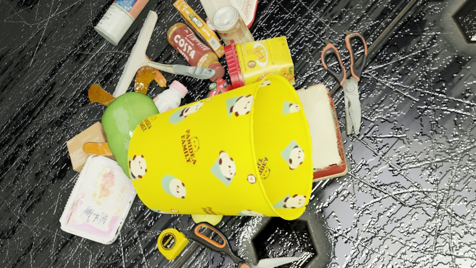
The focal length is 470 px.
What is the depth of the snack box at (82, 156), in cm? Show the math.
Edges: (70, 159), (105, 136)
Physical size: about 9.6 cm
Apparent size = sqrt((105 - 70)^2 + (159 - 136)^2) = 42 px
Distance = focal length * physical size / apparent size = 470 * 9.6 / 42 = 107.4 cm
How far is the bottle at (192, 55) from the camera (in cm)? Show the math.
Edges: (170, 27), (221, 77)
Physical size: about 16.3 cm
Apparent size = sqrt((221 - 170)^2 + (77 - 27)^2) = 71 px
Distance = focal length * physical size / apparent size = 470 * 16.3 / 71 = 107.9 cm
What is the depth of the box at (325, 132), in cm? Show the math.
Edges: (313, 85), (331, 178)
Physical size: about 17.6 cm
Apparent size = sqrt((331 - 313)^2 + (178 - 85)^2) = 95 px
Distance = focal length * physical size / apparent size = 470 * 17.6 / 95 = 87.1 cm
